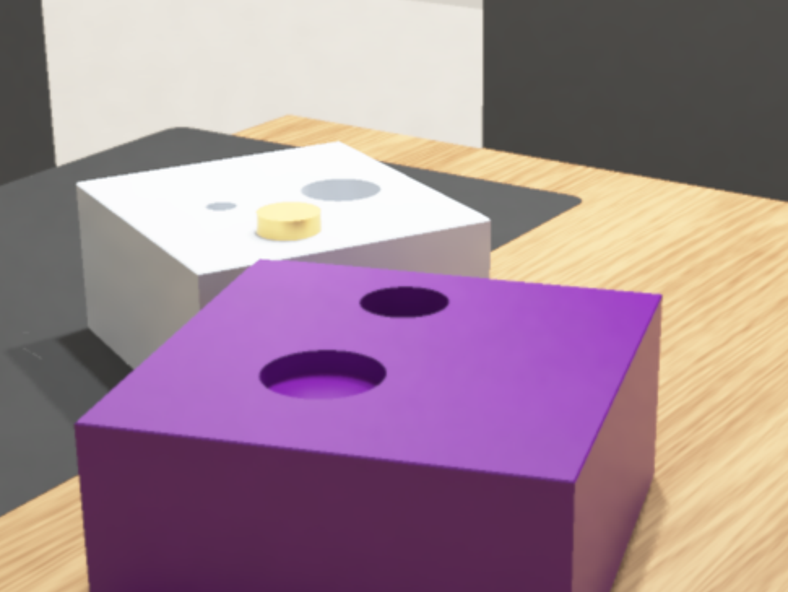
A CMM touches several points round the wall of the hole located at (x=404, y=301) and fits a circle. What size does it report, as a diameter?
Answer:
Around 29 millimeters.
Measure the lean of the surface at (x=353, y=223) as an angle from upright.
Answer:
Around 90 degrees.
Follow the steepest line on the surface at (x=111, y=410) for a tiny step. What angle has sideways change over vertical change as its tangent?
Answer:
Around 90 degrees.
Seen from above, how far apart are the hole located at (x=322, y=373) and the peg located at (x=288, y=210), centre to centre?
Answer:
Around 143 millimeters.
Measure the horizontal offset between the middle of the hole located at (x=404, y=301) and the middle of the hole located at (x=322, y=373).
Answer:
Around 62 millimeters.
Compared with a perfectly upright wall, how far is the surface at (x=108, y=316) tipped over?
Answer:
Around 0 degrees.
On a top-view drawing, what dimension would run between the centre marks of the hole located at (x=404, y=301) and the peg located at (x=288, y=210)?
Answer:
Around 93 millimeters.
